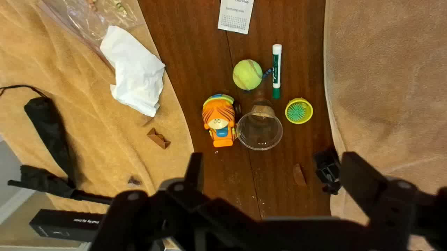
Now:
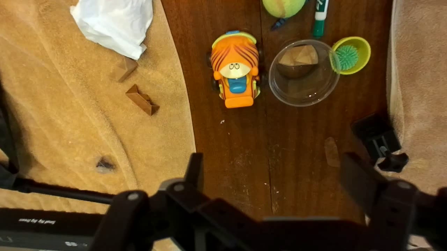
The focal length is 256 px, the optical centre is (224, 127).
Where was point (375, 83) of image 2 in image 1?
[324, 126]
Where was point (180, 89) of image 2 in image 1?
[184, 131]
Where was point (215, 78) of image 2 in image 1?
[205, 128]
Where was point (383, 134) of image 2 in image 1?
[330, 165]
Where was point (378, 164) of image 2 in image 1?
[322, 188]
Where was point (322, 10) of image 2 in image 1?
[277, 82]
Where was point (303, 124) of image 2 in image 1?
[276, 155]
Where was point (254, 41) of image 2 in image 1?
[231, 102]
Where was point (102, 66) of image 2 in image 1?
[130, 116]
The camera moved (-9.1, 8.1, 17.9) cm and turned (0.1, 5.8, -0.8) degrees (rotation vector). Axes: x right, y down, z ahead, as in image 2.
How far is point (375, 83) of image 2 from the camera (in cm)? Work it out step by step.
In image 1: (324, 126)
Lens distortion: small
Corrected for the turn = (324, 126) rotated by (-0.1, -5.8, 0.8) degrees = (295, 128)
Shift in x = 295 - 375 = -80 px
Pixels from centre = 295 - 224 = 71 px
Depth = (focal length * move right - pixels from centre * move ahead) / shift = (256 * (-9.1) - 71 * 17.9) / (-80) = (-2329.6 - 1270.9) / (-80) = -3600.5 / (-80) = 45.0 cm
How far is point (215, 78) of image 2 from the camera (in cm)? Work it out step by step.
In image 1: (205, 128)
Lens distortion: small
Corrected for the turn = (205, 128) rotated by (-0.1, -5.8, 0.8) degrees = (179, 128)
Shift in y = 128 - 78 = 50 px
Pixels from centre = 128 - 127 = 1 px
Depth = (focal length * move down - pixels from centre * move ahead) / shift = (256 * 8.1 - 1 * 17.9) / 50 = (2073.6 - 17.9) / 50 = 2055.7 / 50 = 41.1 cm
